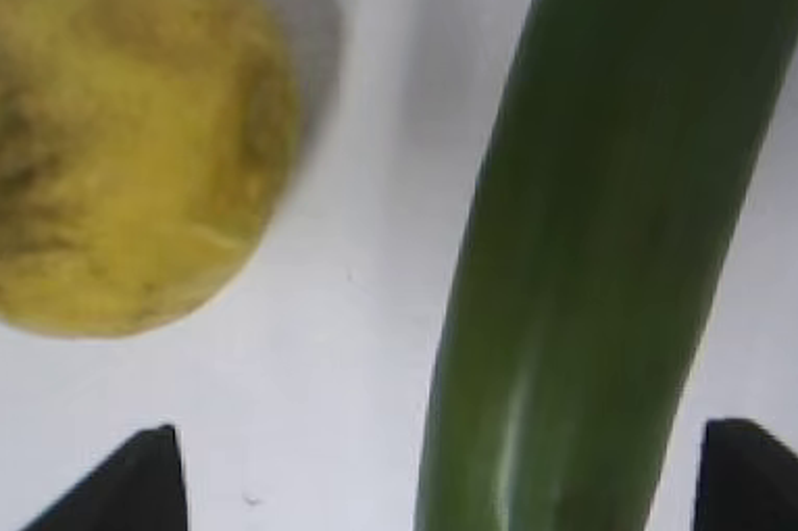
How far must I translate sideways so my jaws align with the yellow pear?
5.3 centimetres to the left

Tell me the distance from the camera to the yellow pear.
around 14.9 centimetres

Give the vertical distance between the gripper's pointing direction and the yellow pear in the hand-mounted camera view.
2.7 centimetres up

